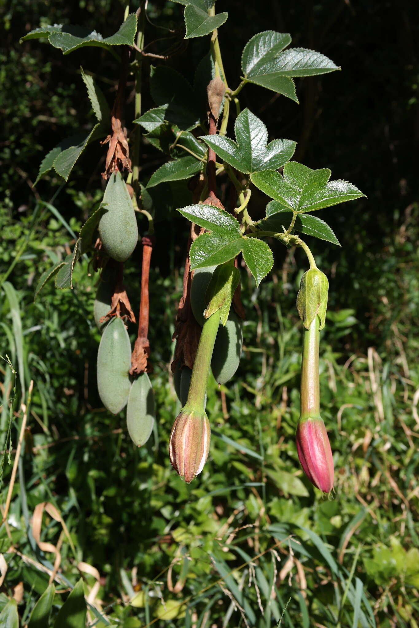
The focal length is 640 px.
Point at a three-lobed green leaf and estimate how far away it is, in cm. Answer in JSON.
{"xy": [84, 36], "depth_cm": 47.1}
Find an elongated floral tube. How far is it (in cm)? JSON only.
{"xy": [312, 417], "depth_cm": 36.2}
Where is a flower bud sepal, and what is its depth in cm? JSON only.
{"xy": [315, 452], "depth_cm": 35.6}
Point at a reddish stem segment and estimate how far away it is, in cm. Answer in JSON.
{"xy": [143, 313], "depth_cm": 46.0}
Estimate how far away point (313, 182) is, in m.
0.388
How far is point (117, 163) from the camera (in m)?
0.447
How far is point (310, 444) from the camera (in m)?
0.357
